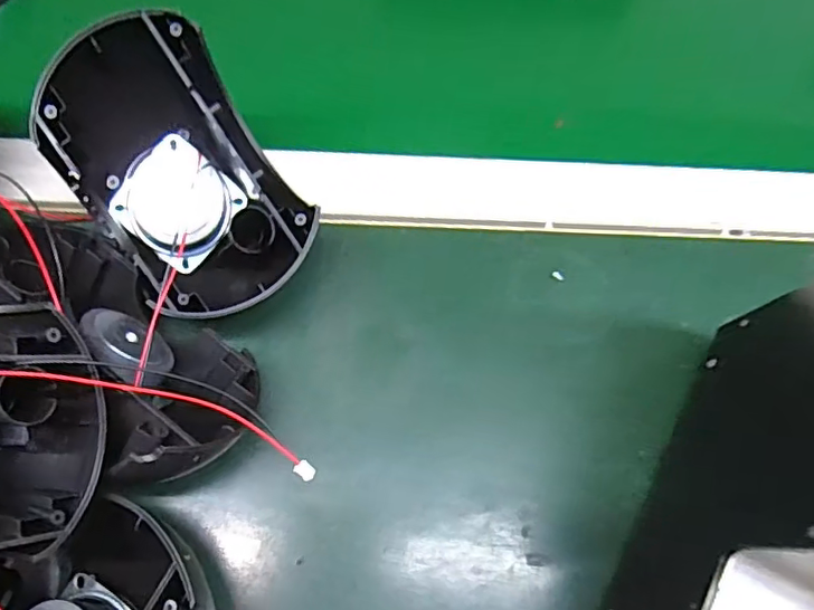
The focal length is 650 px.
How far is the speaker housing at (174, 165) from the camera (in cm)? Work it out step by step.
Opposite edges: (79, 34), (259, 304)
Physical span: about 15.6 cm
Span in the image = sqrt((259 - 79)^2 + (304 - 34)^2) = 324 px
Depth = focal length * physical span / span in the image = 650 * 15.6 / 324 = 31.3 cm
